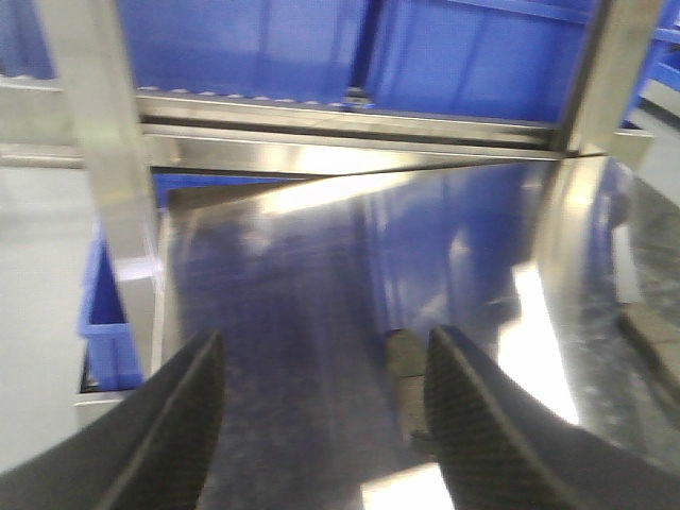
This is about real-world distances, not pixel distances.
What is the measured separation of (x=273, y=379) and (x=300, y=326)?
59mm

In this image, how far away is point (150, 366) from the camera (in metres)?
0.782

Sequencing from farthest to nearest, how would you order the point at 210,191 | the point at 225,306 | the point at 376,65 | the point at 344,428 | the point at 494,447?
1. the point at 376,65
2. the point at 210,191
3. the point at 225,306
4. the point at 344,428
5. the point at 494,447

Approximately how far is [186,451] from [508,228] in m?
0.558

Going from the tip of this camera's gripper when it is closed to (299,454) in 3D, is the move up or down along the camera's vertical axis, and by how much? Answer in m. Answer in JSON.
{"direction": "down", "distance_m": 0.121}

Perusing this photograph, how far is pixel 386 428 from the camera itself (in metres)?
0.376

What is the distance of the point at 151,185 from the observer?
2.014ft

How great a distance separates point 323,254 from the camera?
21.19 inches

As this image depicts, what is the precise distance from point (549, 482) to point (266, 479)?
1.030ft

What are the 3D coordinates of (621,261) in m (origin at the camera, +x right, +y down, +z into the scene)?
(0.309, 0.032, 0.553)

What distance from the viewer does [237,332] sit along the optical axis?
448 mm

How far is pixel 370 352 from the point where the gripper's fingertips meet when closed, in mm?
322

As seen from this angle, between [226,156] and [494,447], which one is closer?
[494,447]

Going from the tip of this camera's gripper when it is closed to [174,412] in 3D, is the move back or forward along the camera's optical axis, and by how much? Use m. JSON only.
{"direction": "back", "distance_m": 0.038}

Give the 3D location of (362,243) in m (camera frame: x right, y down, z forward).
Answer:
(0.039, 0.013, 0.557)

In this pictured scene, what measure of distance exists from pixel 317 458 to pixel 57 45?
1.436ft

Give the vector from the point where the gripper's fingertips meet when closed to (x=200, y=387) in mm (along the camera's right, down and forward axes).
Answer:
(-23, -2, -25)

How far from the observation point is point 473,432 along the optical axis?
92mm

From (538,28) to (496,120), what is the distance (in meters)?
0.131

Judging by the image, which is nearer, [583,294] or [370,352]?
[370,352]

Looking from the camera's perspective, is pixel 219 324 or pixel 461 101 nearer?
pixel 219 324

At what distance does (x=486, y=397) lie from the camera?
0.287ft

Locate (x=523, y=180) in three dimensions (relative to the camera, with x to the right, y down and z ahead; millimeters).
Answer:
(258, -67, 689)

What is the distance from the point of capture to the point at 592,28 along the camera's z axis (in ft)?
2.189

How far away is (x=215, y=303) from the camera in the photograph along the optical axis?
476mm

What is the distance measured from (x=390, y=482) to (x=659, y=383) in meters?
0.244

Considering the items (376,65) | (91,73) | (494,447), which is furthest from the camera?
(376,65)
